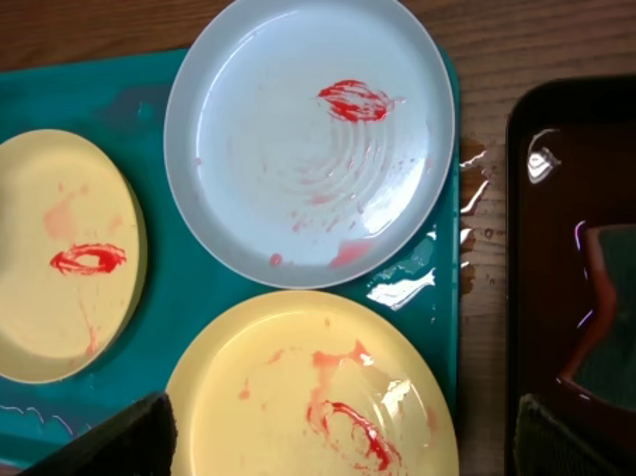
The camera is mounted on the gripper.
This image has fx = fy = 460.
remaining fingertip advance to the wet turquoise tray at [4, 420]? Reply in plain English.
Answer: Approximately 7.8 in.
In the gripper's frame, where vertically is the wet turquoise tray compared with the gripper's line of pointing? Reply in plain English.
Answer: 7.9 in down in the wrist view.
Camera view: the wet turquoise tray left or right of the gripper? Reply in plain English.
Answer: Left, that's it.
